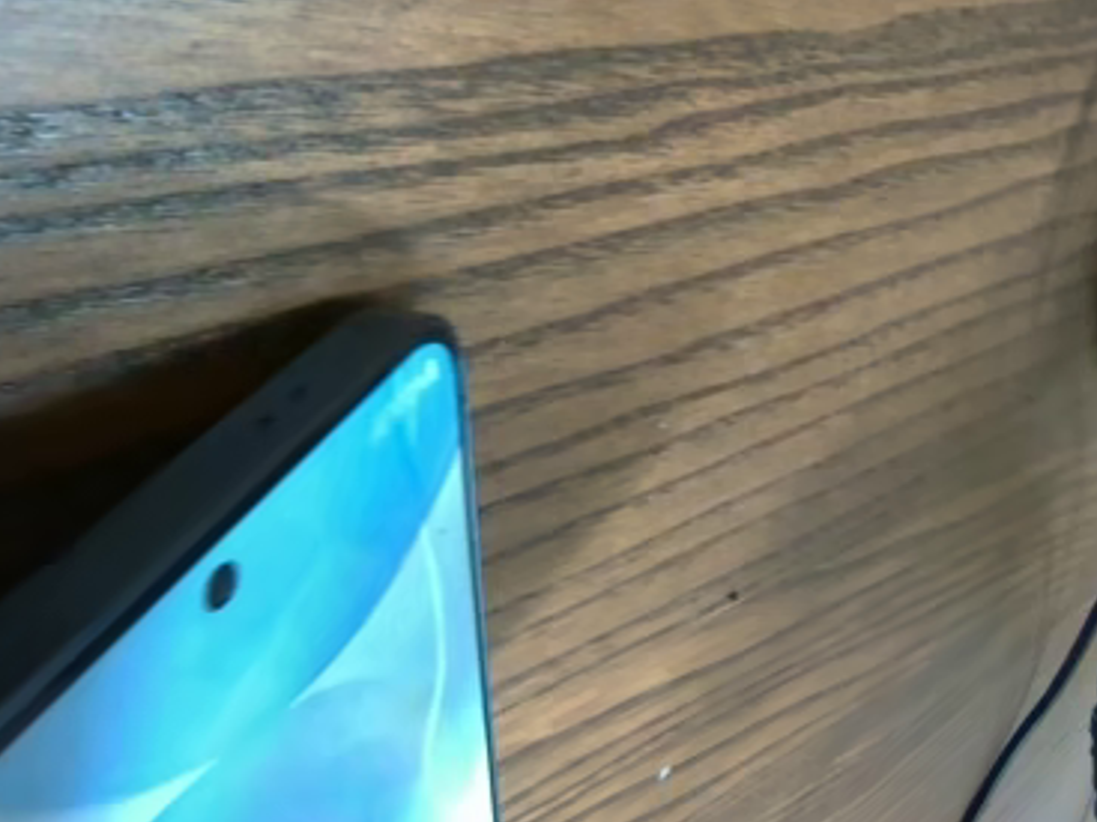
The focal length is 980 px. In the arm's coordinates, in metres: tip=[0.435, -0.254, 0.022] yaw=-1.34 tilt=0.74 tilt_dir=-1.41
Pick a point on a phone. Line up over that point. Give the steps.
Phone: pixel (159, 742)
Going straight down, the gripper lands at: (456, 517)
Error right in the image ≈ -0.040 m
Error up in the image ≈ 0.014 m (measured in the arm's xy plane; from this camera angle, the point appears below the landing spot)
Image right, in the arm's axes = (cos(yaw), sin(yaw)) = (cos(-1.34), sin(-1.34)) = (0.229, -0.973)
Image up, in the arm's axes = (-sin(yaw), cos(yaw)) = (0.973, 0.229)
Move = error right · image right + error up · image up = -0.040 · (0.229, -0.973) + 0.014 · (0.973, 0.229) = (0.004, 0.042) m
Target = tip + move = (0.435, -0.254) + (0.004, 0.042) = (0.439, -0.212) m
Length of the move = √(0.004² + 0.042²) = 0.042 m
Lined up before moving (within 0.02 m)? 0.042 ≥ 0.02, so no
